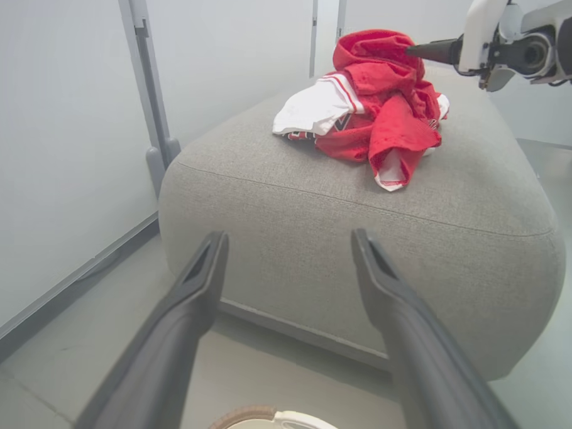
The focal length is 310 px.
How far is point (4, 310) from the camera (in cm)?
49.3
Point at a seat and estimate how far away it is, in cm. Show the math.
Location: (334, 228)
Edges: (170, 164), (564, 244)
Span in pixels = sqrt((564 - 170)^2 + (244 - 164)^2) = 402 px
Physical span ≈ 50.0 cm
Depth = focal length * physical span / span in pixels = 310 * 50.0 / 402 = 38.6 cm
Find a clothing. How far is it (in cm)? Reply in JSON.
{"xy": [383, 102], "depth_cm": 37.5}
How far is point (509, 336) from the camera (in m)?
0.34
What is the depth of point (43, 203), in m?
0.52
